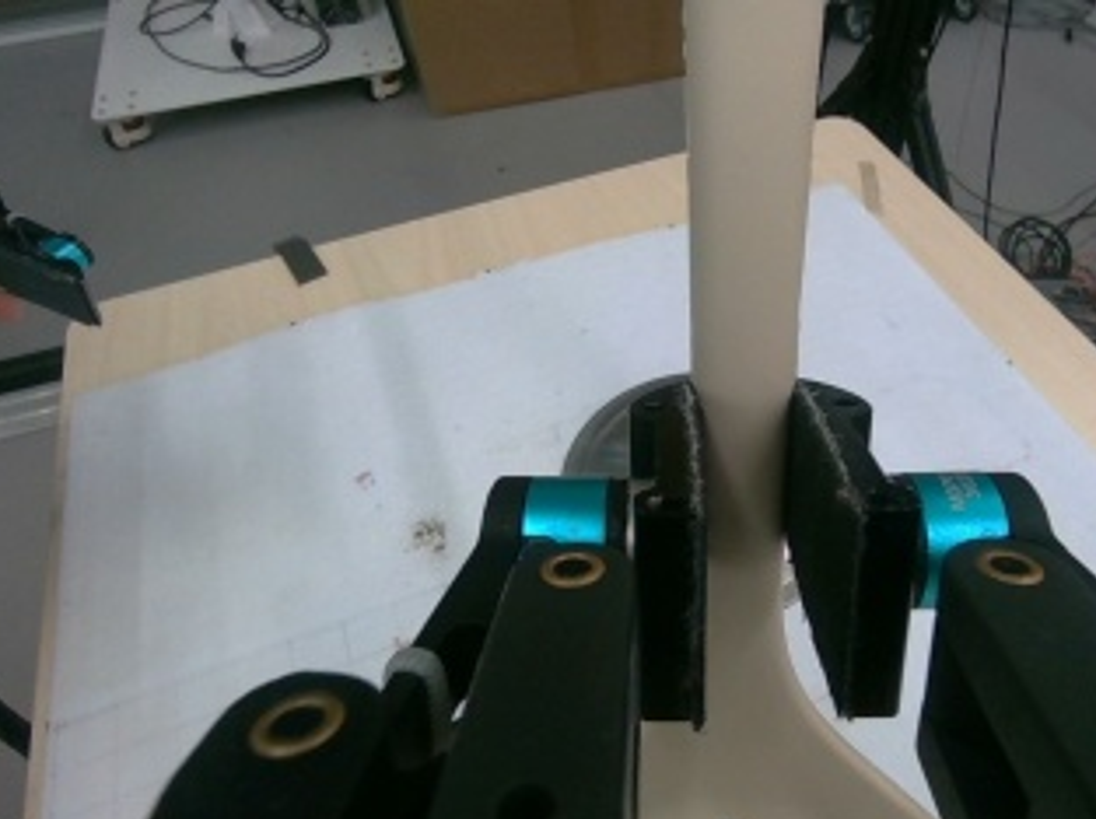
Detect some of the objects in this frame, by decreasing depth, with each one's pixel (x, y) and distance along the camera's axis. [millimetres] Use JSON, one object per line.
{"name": "cardboard box", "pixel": [470, 54], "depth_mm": 1732}
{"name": "white wheeled cart", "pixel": [141, 78], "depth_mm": 1701}
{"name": "black tripod", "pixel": [884, 92], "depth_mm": 1328}

